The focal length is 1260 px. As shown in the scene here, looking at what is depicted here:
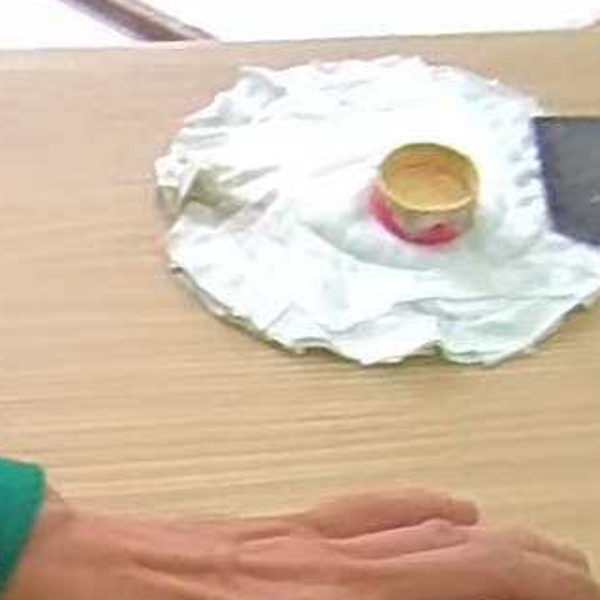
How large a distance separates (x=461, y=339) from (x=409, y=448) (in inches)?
2.12

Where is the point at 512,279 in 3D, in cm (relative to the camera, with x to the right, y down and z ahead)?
(8.1, -0.8, 48.4)

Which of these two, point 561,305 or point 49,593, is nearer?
point 49,593

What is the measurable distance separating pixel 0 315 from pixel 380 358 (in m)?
0.141

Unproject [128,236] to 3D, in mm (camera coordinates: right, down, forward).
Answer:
(-68, -25, 493)

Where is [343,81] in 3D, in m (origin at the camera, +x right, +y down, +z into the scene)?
(0.019, -0.098, 0.570)

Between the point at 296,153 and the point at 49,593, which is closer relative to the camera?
the point at 49,593

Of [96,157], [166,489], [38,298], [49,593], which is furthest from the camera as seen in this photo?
[96,157]

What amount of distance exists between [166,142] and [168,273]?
7.7cm

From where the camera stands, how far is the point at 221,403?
43.6cm

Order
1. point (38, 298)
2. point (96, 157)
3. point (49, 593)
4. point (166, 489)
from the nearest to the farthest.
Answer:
point (49, 593)
point (166, 489)
point (38, 298)
point (96, 157)

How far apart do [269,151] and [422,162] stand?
0.066m

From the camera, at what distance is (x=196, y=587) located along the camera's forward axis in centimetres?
33.0

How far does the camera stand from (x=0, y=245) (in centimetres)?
48.6

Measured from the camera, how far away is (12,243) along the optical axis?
19.19 inches

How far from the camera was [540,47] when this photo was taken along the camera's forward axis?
59.6 centimetres

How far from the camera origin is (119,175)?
516 mm

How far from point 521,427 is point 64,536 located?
17.7 centimetres

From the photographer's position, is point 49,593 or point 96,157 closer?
point 49,593

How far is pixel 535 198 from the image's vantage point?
51.7cm

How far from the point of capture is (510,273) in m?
0.486

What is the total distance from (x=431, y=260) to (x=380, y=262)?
0.020 m

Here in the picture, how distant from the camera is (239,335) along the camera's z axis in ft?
1.506
